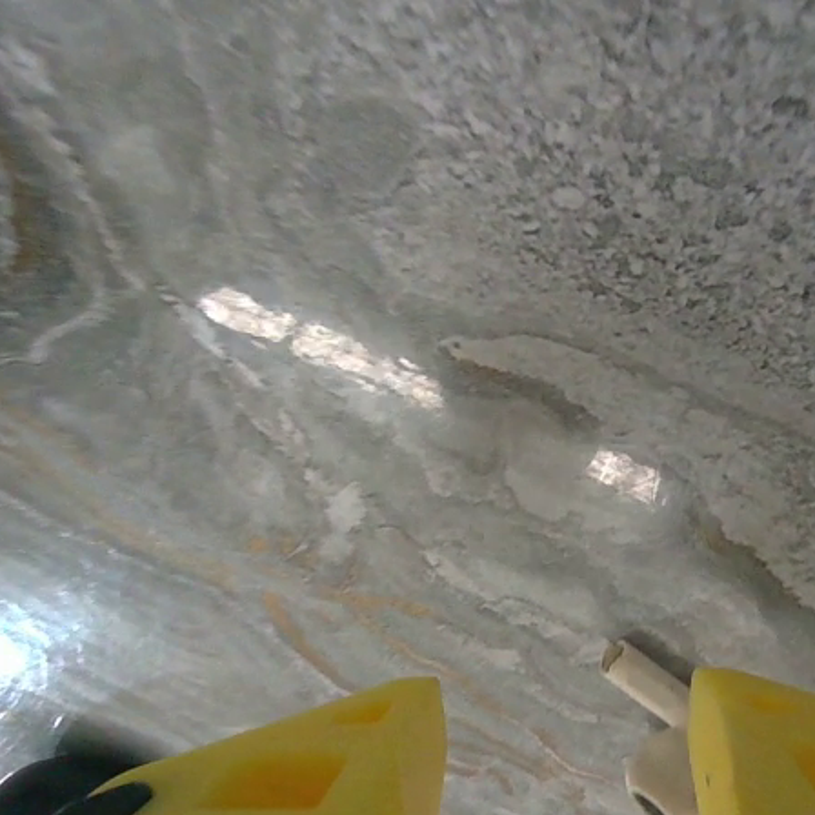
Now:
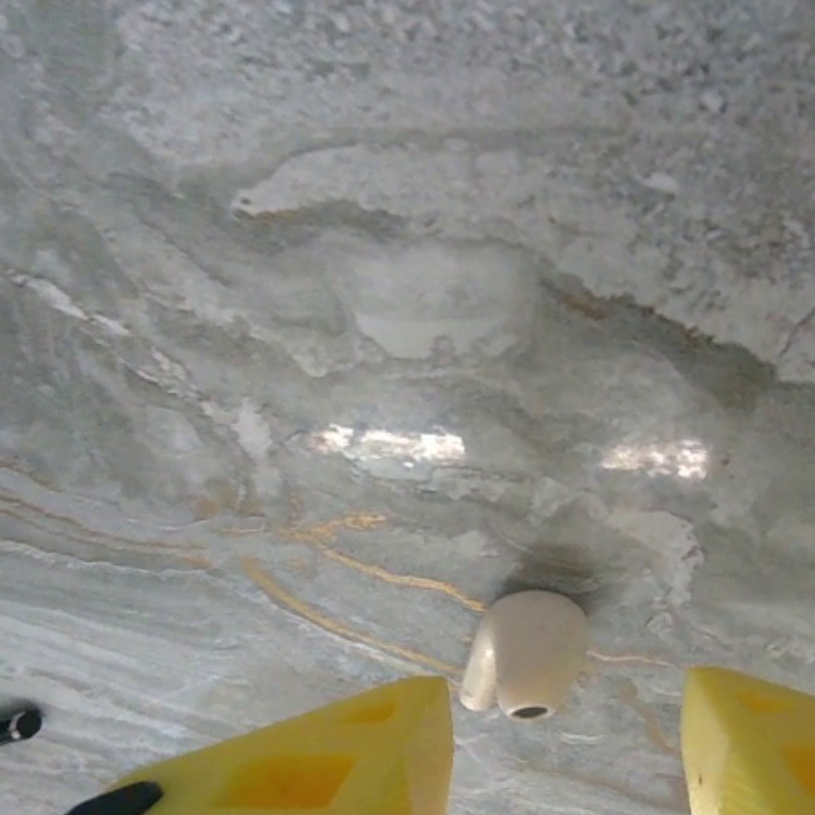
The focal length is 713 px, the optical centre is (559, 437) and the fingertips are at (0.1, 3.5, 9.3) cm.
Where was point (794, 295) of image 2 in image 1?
out of view
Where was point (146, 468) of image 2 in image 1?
[209, 493]
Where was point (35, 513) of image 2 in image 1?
[50, 481]
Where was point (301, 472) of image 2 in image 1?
[374, 554]
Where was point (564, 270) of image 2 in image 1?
[712, 511]
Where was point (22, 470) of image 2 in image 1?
[61, 443]
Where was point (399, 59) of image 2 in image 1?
[670, 314]
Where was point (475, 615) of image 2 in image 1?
[475, 707]
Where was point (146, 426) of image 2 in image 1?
[232, 462]
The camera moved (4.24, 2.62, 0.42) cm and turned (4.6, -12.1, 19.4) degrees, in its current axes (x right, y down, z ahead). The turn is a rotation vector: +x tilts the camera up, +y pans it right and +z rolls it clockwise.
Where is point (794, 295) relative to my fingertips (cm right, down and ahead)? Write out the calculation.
Match in image 1: out of view, so can't triangulate
Depth ≈ 8.0 cm
Right of the camera = (x - centre x) · depth / focal length = (794 - 559) · 8.0 / 713 = 2.6 cm
Down from the camera = (y - centre y) · depth / focal length = (295 - 437) · 8.0 / 713 = -1.6 cm
Offset = (right, down, depth) - fingertips = (2.6, -1.6, 8.0) - (0.1, 3.5, 9.3) = (2.5, -5.1, -1.3) cm
If I closed now, would that point be between the fingertips? no
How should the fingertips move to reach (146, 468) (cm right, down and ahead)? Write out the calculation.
Match in image 1: (209, 493)
Lens distortion: small
Corrected for the turn = (209, 493) rotated by (-4.6, 12.1, -19.4) degrees = (419, 627)
Shift in x = 419 - 146 = 273 px
Pixels from centre = 419 - 559 = -140 px
Depth = (focal length · move right - pixels from centre · move ahead) / shift = (713 · 4.24 - (-140) · 0.42) / 273 = (3023.12 - (-58.8)) / 273 = 3081.92 / 273 = 11.3 cm
Right of the camera = (x - centre x) · depth / focal length = (146 - 559) · 11.3 / 713 = -6.5 cm
Down from the camera = (y - centre y) · depth / focal length = (468 - 437) · 11.3 / 713 = 0.5 cm
Offset = (right, down, depth) - fingertips = (-6.5, 0.5, 11.3) - (0.1, 3.5, 9.3) = (-6.6, -3.0, 2.0) cm
If I closed now, would that point be between the fingertips? no
